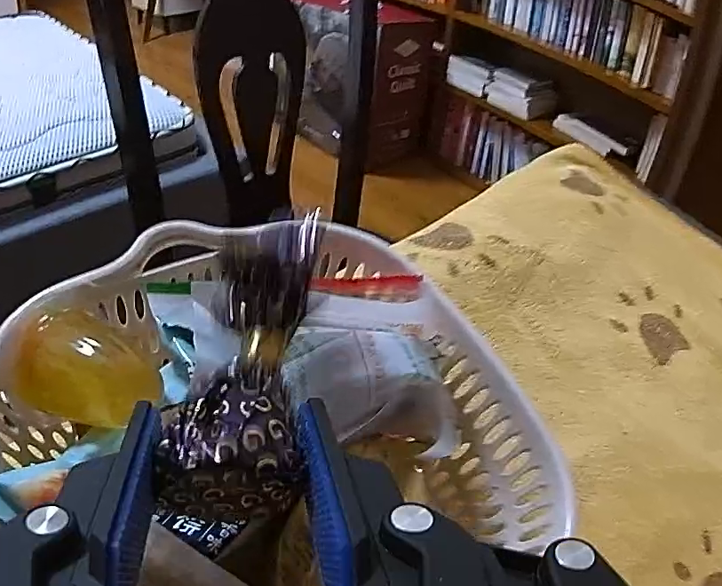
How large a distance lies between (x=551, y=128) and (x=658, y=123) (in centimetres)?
37.8

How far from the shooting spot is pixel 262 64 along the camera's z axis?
640 mm

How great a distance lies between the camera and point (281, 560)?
13.7cm

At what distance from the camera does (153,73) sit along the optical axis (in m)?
2.43

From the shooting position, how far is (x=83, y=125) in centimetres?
109.9

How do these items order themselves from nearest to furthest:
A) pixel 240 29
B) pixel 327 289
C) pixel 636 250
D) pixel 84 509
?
pixel 84 509
pixel 327 289
pixel 636 250
pixel 240 29

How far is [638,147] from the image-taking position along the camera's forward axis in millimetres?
1503

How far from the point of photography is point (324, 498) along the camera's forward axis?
9.2 cm

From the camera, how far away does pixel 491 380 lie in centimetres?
19.1

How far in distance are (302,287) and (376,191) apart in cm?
174.5

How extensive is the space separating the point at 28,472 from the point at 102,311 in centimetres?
6.4

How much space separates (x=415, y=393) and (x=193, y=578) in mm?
85

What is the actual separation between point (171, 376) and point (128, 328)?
27 mm

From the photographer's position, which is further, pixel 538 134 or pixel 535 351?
pixel 538 134

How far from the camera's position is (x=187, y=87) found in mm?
2325

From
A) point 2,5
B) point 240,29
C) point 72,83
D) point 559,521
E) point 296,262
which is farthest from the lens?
point 2,5

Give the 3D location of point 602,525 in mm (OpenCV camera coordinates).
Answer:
(119, 106, 224)

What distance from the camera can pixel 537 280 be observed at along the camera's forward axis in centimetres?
32.6

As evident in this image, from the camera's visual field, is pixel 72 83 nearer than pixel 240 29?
No

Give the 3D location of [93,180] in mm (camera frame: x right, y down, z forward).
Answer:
(-578, -249, 1077)

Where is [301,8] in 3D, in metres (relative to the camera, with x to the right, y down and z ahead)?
(-0.169, -1.009, 1.753)

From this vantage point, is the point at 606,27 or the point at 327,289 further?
the point at 606,27

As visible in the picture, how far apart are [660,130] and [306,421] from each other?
1600 millimetres
